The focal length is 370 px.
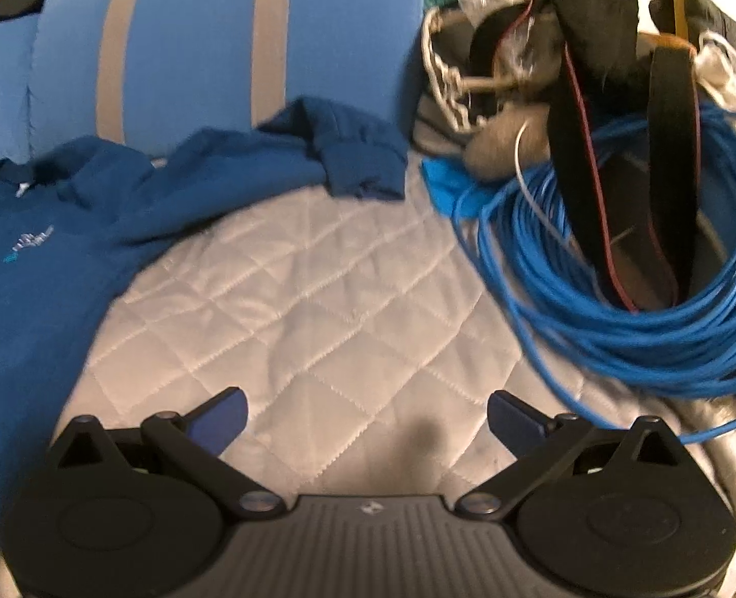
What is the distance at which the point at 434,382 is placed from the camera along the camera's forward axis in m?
0.204

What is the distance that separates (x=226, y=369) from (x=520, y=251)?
0.239 m

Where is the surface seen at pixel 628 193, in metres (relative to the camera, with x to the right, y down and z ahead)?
(0.249, -0.102, 0.296)

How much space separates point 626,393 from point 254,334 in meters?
0.239

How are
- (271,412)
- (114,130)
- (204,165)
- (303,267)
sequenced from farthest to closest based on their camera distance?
(114,130) → (204,165) → (303,267) → (271,412)

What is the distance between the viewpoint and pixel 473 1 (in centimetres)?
36.2

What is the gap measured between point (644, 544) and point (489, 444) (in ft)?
0.477

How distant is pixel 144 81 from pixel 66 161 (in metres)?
0.138

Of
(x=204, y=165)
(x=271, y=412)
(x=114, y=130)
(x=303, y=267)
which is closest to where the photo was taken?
(x=271, y=412)

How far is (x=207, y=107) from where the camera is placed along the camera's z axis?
395 mm

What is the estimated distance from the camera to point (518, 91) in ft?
1.197

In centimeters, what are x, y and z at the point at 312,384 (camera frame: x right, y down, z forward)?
(-2.9, 4.4, 19.4)

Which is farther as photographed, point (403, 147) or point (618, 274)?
point (403, 147)

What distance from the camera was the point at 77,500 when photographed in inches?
1.78

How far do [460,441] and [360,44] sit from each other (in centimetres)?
43.5

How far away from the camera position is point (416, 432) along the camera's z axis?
0.587ft

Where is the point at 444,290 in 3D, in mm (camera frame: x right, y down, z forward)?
(54, -6, 268)

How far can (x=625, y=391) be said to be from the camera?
20.6 centimetres

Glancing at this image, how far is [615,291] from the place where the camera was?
23.9 centimetres

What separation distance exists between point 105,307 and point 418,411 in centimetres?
20.8

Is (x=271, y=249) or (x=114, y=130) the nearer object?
(x=271, y=249)

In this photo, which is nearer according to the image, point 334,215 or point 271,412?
point 271,412

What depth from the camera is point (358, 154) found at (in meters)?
0.359
